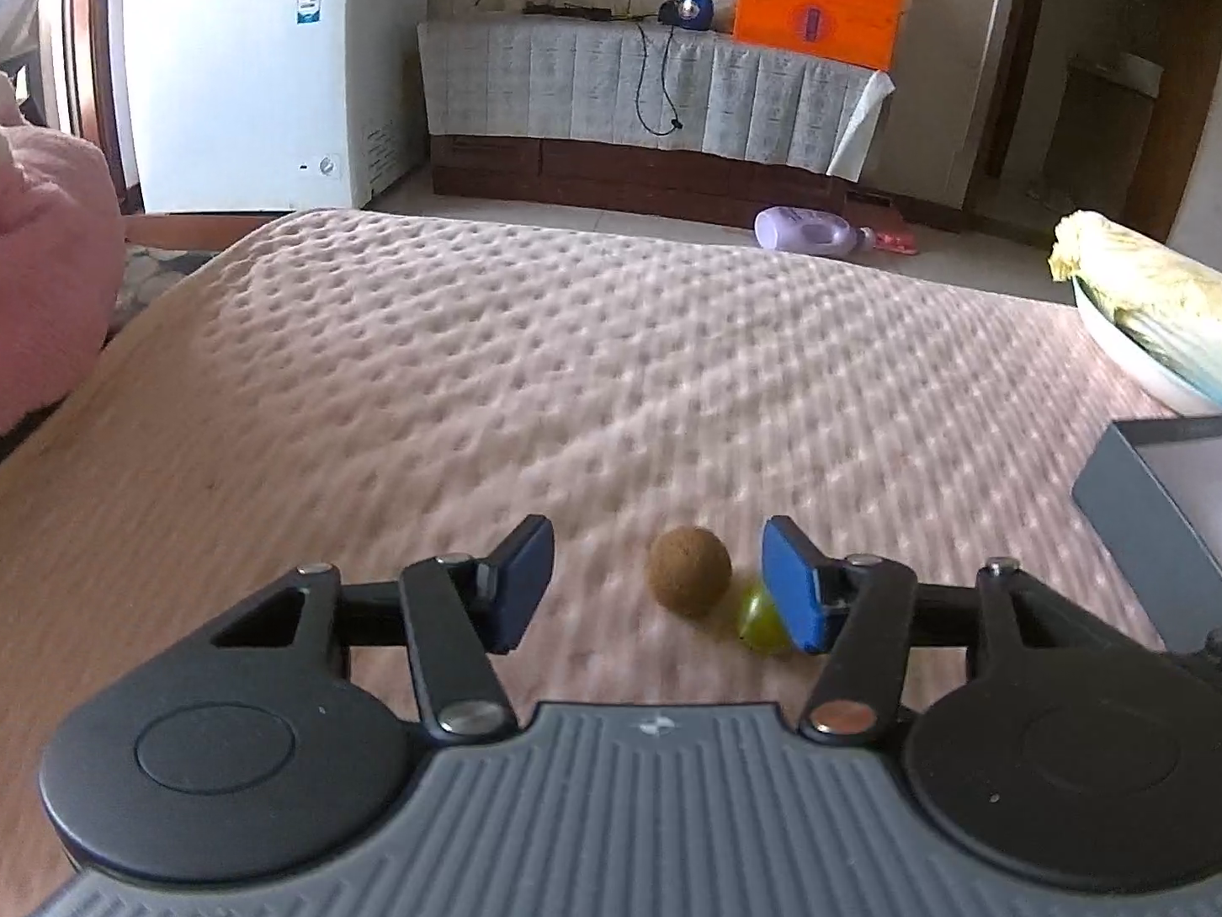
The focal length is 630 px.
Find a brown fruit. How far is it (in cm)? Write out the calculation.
Location: (686, 560)
Edge pixels: (668, 609), (707, 531)
Size in the image = √((707 − 668)² + (609 − 531)²) = 87 px
True size ≈ 2.6 cm
Depth = focal length × true size / size in the image = 630 × 2.6 / 87 = 18.8 cm
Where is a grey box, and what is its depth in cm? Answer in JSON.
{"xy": [1172, 507], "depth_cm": 17.4}
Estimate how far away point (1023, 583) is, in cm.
8.6
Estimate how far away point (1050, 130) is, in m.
2.765
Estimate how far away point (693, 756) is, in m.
0.052
